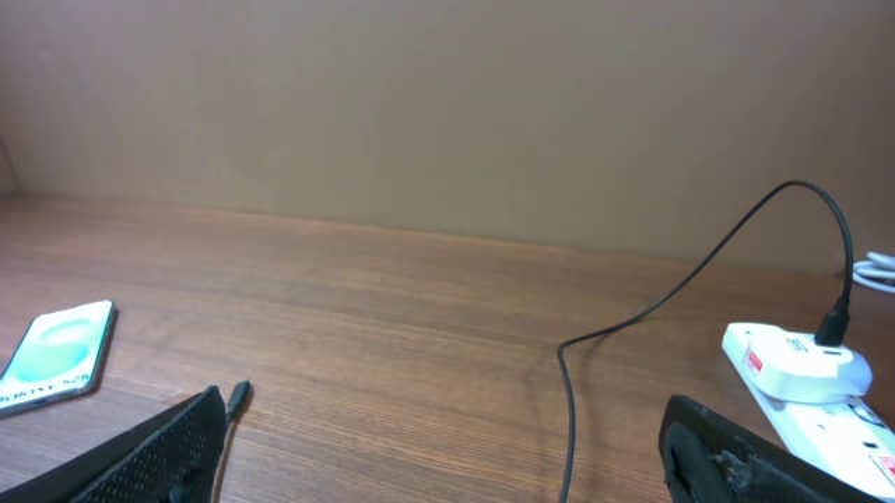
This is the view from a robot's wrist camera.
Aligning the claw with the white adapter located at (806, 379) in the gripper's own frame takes 246 mm right and 136 mm down.
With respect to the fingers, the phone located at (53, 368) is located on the left.
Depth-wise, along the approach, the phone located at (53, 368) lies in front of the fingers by 230 mm.
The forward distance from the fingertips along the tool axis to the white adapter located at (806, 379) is 172 mm.
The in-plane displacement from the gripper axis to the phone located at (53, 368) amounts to 331 mm left and 177 mm down.
